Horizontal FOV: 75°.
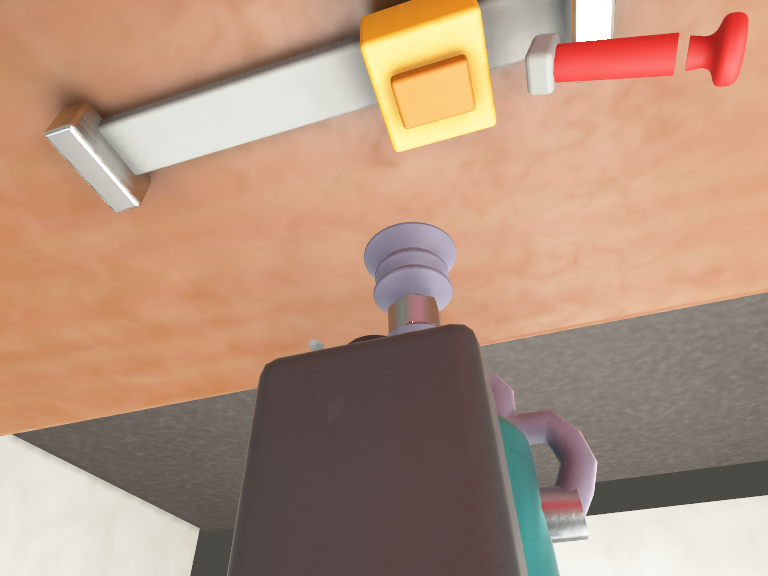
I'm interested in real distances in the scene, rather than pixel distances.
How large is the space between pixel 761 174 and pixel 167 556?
412.0 cm

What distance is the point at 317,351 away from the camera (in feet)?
0.232

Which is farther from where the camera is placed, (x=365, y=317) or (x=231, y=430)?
(x=231, y=430)

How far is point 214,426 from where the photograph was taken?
8.565 feet

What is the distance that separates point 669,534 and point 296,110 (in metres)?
4.477

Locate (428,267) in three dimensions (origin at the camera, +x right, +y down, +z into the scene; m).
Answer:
(0.011, -0.005, 0.120)

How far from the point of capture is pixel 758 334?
211.5 centimetres

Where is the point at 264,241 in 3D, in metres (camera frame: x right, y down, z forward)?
(-0.089, -0.035, 0.373)

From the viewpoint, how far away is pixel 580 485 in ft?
0.277

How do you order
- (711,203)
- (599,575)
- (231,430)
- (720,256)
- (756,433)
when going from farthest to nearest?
(599,575) > (756,433) > (231,430) > (720,256) > (711,203)

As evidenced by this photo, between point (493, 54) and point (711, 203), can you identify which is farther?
point (711, 203)

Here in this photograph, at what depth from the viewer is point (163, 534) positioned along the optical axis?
3.509m

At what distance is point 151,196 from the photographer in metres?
0.339

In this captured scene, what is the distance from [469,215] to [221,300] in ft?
0.715

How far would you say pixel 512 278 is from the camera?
1.351ft

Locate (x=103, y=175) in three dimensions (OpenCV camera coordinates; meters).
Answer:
(-0.164, -0.066, 0.292)

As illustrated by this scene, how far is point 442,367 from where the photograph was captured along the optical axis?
2.46 inches

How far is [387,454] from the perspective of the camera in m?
0.057

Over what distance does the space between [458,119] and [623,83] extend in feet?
0.367

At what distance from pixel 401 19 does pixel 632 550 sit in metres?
4.439

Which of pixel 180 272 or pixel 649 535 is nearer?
pixel 180 272

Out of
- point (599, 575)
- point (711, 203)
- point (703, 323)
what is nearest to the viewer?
point (711, 203)

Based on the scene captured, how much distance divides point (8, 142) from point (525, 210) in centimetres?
33.6
